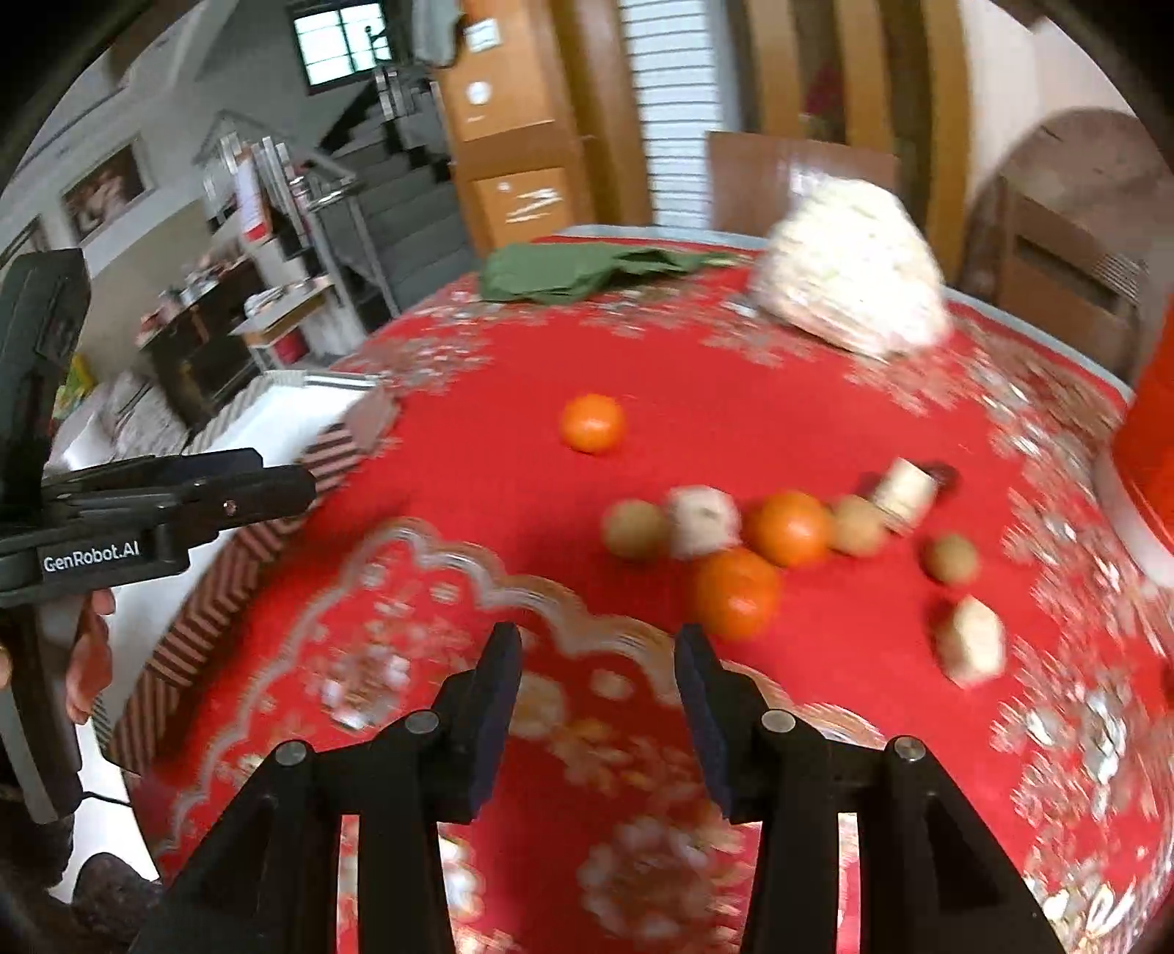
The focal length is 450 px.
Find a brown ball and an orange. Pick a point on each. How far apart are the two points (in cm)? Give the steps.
Brown ball: pixel (858, 534), depth ≈ 16.6 cm
Orange: pixel (735, 584), depth ≈ 15.4 cm
Offset across the image ≈ 6.3 cm
Depth offset = 16.6 - 15.4 = 1.2 cm
Total distance = √(offset across the image² + depth offset²) = √(6.3² + 1.2²) = 6.4 cm
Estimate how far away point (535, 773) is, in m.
0.15
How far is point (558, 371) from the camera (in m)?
0.31
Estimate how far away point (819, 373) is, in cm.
26.7
